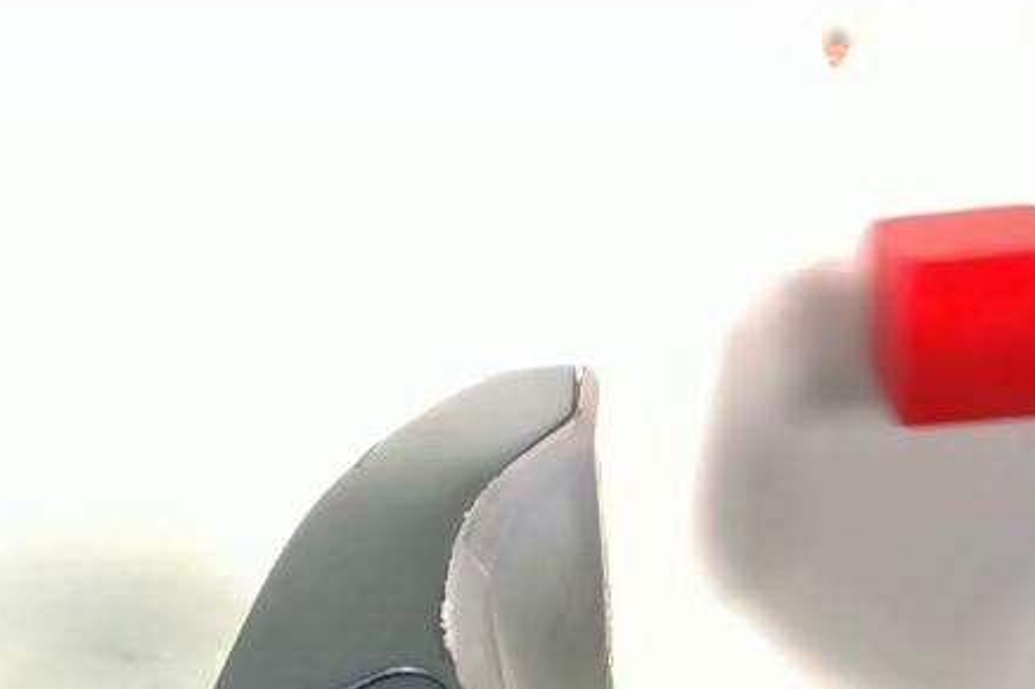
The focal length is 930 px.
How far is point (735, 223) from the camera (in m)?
0.23
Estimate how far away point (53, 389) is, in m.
0.27
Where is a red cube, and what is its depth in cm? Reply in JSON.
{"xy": [986, 325], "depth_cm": 19.8}
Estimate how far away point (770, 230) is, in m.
0.23
